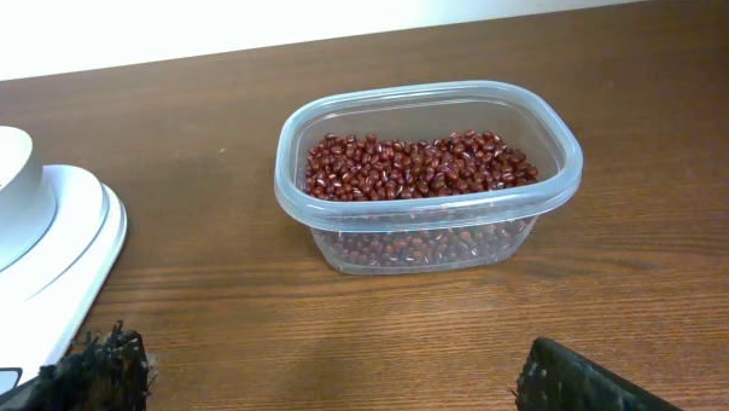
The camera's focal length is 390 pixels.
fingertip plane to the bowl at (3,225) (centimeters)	11.9
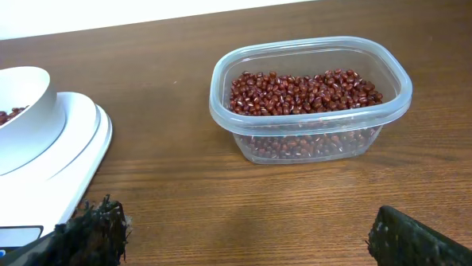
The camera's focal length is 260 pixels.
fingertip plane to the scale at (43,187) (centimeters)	10.8
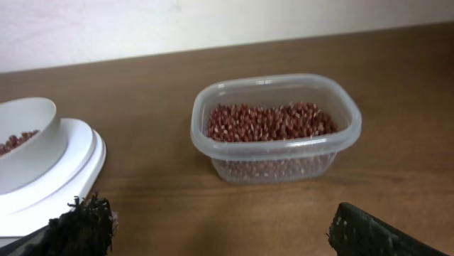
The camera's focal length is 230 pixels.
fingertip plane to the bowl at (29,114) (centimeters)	19.4
